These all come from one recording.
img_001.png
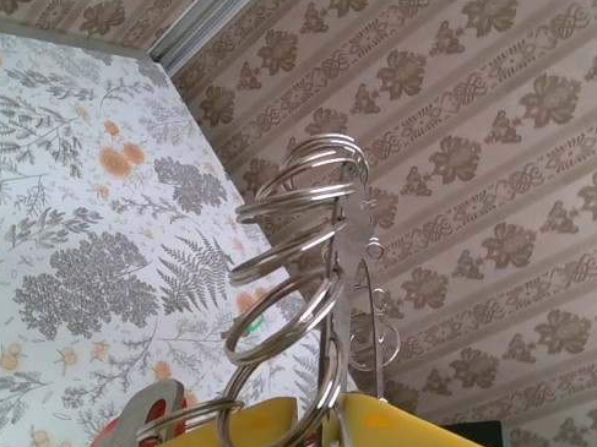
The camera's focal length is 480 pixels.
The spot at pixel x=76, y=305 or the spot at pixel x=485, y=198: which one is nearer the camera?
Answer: spot at pixel x=76, y=305
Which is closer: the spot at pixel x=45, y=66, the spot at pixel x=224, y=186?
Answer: spot at pixel x=45, y=66
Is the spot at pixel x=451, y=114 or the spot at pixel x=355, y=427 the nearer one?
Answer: spot at pixel x=355, y=427
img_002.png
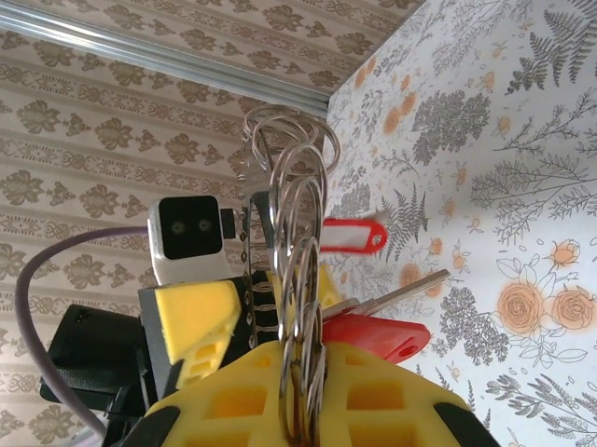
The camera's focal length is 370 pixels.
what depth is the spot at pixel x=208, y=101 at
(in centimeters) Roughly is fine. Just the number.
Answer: 81
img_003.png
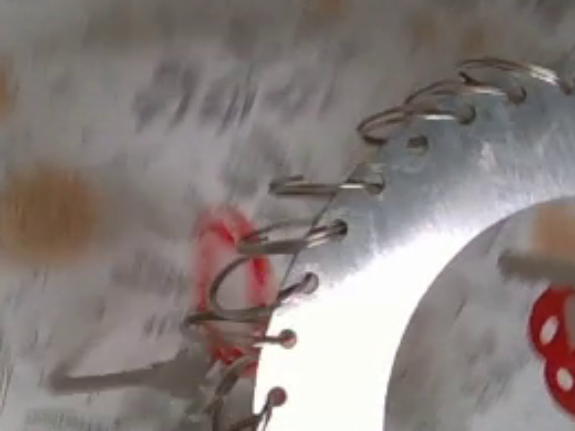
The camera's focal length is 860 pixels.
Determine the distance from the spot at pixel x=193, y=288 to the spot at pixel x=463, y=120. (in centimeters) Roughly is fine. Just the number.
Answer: 11
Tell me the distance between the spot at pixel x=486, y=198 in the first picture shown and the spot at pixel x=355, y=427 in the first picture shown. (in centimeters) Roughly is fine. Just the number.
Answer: 64
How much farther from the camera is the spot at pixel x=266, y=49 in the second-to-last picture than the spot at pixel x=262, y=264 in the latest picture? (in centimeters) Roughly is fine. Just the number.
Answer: 45
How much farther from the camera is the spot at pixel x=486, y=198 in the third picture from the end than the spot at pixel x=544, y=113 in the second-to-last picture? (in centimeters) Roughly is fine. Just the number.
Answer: 37
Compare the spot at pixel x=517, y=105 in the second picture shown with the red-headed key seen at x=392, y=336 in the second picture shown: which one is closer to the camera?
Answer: red-headed key seen at x=392, y=336 in the second picture shown
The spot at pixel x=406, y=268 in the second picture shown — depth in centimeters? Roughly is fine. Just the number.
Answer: 43
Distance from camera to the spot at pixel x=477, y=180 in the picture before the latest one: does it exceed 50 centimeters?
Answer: no
